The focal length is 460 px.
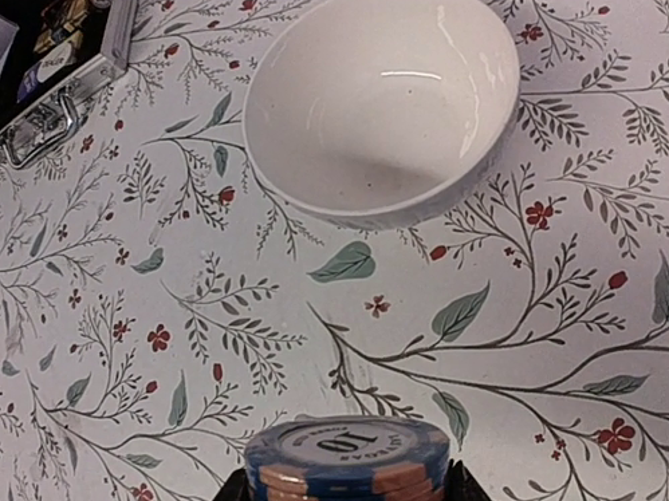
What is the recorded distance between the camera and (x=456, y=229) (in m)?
0.21

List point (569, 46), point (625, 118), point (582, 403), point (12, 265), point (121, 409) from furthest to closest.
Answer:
point (12, 265) → point (121, 409) → point (569, 46) → point (625, 118) → point (582, 403)

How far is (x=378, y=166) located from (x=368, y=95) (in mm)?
37

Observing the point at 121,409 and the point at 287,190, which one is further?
the point at 121,409

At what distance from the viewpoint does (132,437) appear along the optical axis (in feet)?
0.79

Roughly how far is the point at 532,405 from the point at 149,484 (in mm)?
211

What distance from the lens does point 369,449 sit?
8.0cm

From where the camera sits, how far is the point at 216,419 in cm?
22.4

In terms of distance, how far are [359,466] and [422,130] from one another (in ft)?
0.59

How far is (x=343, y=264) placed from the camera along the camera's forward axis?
0.735ft

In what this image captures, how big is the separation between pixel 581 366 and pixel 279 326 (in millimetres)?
144

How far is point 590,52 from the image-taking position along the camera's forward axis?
8.22 inches

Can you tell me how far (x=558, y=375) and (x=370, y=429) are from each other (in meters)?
0.12

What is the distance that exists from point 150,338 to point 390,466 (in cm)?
21.8

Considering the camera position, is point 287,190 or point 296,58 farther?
point 296,58

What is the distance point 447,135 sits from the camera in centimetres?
21.2

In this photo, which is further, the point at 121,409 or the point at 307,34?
the point at 121,409

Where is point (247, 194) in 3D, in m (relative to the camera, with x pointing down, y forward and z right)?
(-0.032, 0.259, -0.050)

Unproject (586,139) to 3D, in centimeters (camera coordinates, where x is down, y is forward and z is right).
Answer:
(-5.5, 19.7, 12.4)

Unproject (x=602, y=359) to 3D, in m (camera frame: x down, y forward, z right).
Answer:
(0.046, 0.168, 0.114)

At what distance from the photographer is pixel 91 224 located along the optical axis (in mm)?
306

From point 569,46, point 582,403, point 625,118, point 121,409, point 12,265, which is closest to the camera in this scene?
point 582,403

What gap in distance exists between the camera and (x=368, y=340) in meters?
0.21
